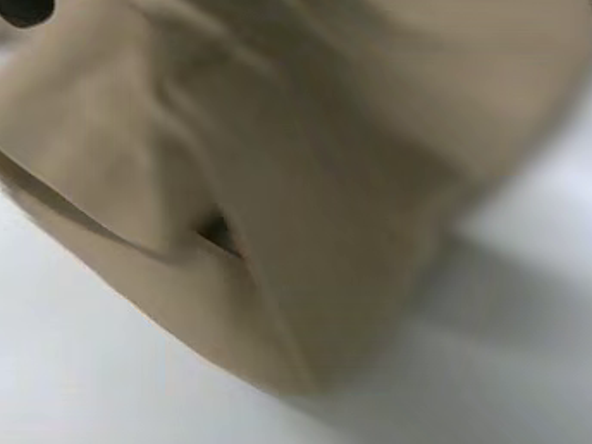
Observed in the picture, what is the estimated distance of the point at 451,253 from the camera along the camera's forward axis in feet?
0.669

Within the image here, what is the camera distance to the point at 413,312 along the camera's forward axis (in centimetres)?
20.1

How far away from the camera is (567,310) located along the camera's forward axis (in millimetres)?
182

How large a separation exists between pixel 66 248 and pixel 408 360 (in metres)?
0.143

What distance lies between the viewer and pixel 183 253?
23.3cm

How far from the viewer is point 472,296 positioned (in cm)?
19.5

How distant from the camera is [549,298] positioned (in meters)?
0.185

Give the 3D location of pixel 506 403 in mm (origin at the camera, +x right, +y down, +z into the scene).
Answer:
(54, 46, 178)

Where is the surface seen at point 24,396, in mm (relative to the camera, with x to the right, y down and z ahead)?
(-99, 63, 250)

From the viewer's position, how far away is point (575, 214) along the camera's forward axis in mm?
191

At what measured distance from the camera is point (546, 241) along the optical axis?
0.192m

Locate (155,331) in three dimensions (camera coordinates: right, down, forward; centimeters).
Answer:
(-4.8, 3.7, 23.6)

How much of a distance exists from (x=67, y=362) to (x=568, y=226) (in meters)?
0.175

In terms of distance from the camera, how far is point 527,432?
0.569 ft

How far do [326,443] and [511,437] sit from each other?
50mm

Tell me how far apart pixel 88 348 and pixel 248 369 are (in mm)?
69
